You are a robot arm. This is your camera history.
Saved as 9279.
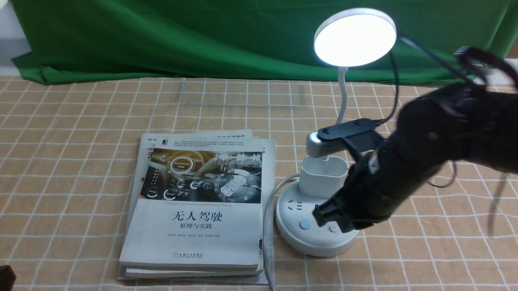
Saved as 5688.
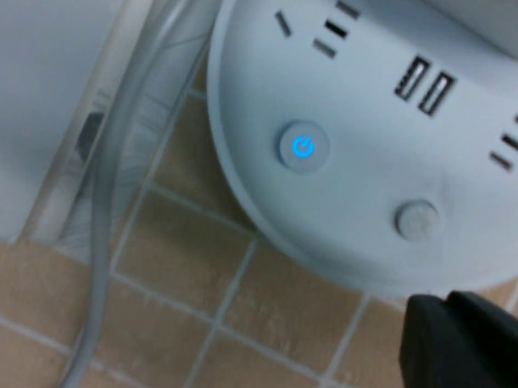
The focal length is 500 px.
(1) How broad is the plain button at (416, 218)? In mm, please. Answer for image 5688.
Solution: 13 millimetres
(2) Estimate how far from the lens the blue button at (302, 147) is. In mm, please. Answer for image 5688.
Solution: 152 millimetres
